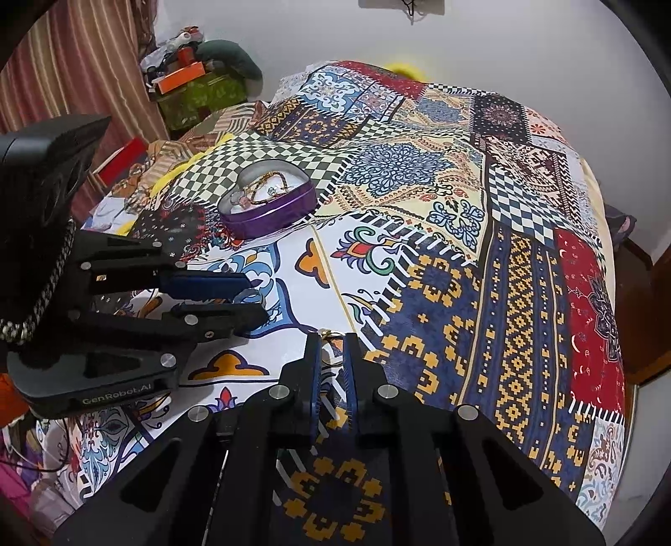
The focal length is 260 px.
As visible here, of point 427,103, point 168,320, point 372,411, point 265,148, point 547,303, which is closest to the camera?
point 372,411

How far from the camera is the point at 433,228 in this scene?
7.55 inches

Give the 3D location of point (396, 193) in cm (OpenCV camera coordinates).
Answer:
(6.9, -8.3, 23.9)

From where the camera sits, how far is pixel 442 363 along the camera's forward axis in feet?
0.420

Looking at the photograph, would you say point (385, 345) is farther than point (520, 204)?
No

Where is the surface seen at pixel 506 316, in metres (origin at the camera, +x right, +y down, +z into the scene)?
(0.130, 0.028, 0.154)

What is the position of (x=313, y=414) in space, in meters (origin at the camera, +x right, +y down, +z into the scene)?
(-0.004, 0.042, 0.072)

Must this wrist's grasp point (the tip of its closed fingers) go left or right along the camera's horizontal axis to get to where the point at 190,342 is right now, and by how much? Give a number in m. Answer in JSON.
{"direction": "left", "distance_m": 0.065}

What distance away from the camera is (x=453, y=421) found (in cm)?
6.3

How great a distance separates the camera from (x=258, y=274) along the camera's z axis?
0.177 meters

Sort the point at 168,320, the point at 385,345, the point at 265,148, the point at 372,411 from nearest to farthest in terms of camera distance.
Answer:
the point at 372,411 → the point at 168,320 → the point at 385,345 → the point at 265,148

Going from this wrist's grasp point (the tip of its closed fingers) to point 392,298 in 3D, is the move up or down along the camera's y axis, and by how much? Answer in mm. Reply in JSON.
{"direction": "up", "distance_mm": 24}

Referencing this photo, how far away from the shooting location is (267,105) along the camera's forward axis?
805mm

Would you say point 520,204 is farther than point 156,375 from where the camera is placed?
Yes

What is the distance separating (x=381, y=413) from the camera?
0.072 m

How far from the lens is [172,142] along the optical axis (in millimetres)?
795

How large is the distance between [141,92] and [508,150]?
1.970m

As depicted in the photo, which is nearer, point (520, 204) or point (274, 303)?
point (274, 303)

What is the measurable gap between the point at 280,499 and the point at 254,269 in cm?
14.6

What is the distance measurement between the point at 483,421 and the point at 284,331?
11.3cm

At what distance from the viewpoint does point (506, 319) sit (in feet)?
0.501

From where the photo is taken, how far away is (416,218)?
197 mm

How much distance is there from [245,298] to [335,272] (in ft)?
0.203

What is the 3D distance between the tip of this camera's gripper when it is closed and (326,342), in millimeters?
10

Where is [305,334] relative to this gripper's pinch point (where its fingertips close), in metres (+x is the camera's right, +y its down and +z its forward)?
(-0.013, -0.005, 0.014)

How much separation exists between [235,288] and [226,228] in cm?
13.6

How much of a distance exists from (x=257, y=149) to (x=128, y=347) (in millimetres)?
352
